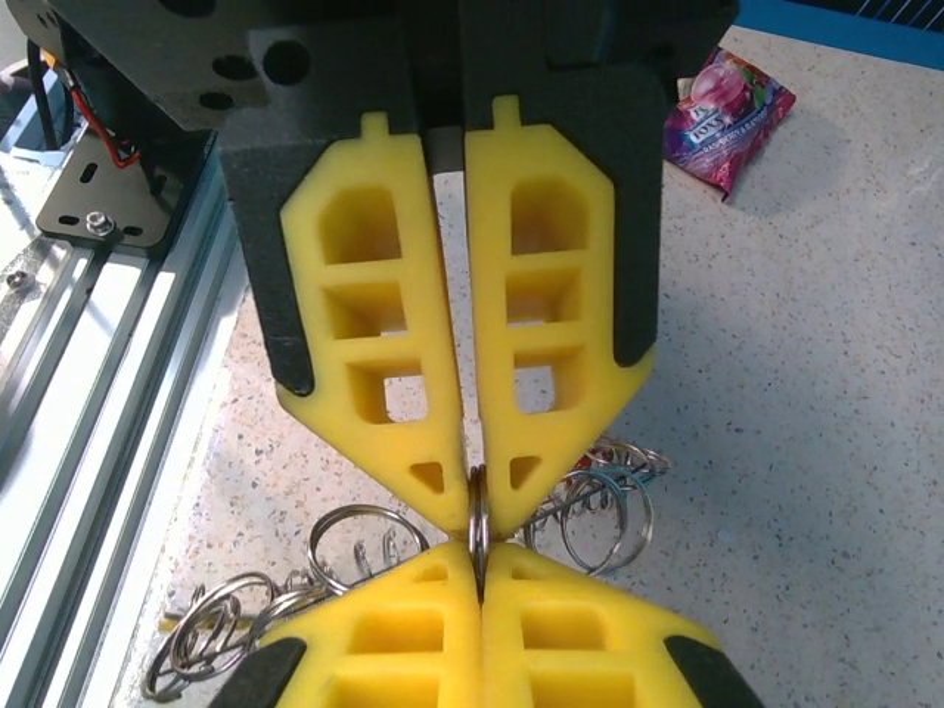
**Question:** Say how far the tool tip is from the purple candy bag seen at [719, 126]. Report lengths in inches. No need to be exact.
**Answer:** 16 inches

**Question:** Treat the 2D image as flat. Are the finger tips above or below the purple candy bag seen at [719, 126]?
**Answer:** below

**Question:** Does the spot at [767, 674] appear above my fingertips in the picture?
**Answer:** no

